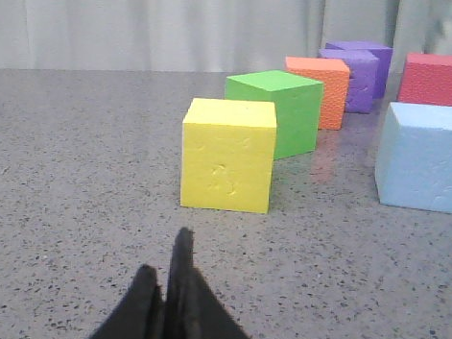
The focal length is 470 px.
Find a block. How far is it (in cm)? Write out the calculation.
Location: (427, 164)
Edges: (425, 208), (432, 106)
Span in pixels = sqrt((432 - 425)^2 + (208 - 106)^2) = 102 px
True span ≈ 7.5 cm
Distance from the camera = focal length * true span / span in pixels = 470 * 7.5 / 102 = 34.6 cm
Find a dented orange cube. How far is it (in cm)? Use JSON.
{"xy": [331, 71], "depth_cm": 45.8}
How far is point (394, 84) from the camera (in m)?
0.67
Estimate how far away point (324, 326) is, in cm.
22.3
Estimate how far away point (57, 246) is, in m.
0.28
